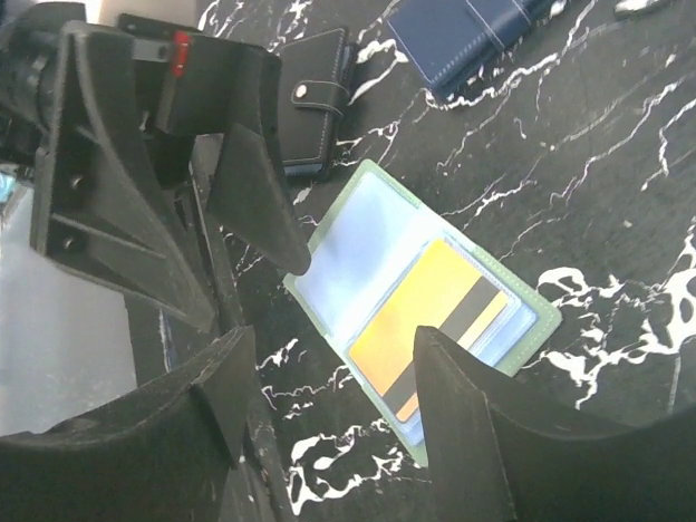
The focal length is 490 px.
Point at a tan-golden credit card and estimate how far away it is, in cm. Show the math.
Location: (445, 298)
Edges: (372, 386), (475, 267)
Size in the image = √((475 - 372)² + (386 - 267)²) = 157 px
Actual size ≈ 8.5 cm
Distance from the camera = focal length × actual size / size in the image = 490 × 8.5 / 157 = 26.5 cm
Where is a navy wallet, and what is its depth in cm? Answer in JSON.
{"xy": [452, 32], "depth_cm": 27.2}
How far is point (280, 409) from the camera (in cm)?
32.4
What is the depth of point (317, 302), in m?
0.32
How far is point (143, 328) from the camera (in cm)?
46.3
